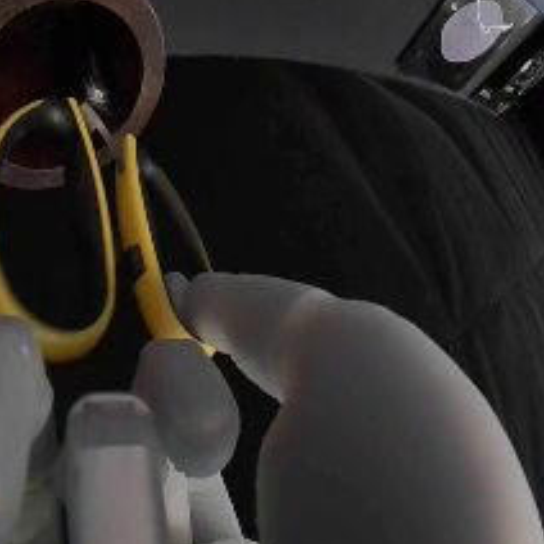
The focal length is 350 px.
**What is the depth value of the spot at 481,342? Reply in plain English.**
The spot at 481,342 is at a depth of 84.4 cm.

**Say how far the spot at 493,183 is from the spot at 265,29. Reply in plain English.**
The direct distance between the spot at 493,183 and the spot at 265,29 works out to 139.0 cm.

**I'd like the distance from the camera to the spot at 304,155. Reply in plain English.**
The spot at 304,155 appears at a camera distance of 75.8 cm.

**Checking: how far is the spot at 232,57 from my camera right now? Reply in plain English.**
The depth of the spot at 232,57 is 29.9 cm.

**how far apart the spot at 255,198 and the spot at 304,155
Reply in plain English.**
The direct distance between the spot at 255,198 and the spot at 304,155 works out to 19.1 cm.

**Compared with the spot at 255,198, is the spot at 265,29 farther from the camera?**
Nope.

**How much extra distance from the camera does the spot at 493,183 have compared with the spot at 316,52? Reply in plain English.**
Subtracting the depth of the spot at 316,52 from that of the spot at 493,183 gives 97.3 cm.

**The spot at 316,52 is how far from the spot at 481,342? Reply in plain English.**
The spot at 481,342 and the spot at 316,52 sit about 79.8 cm from each other.

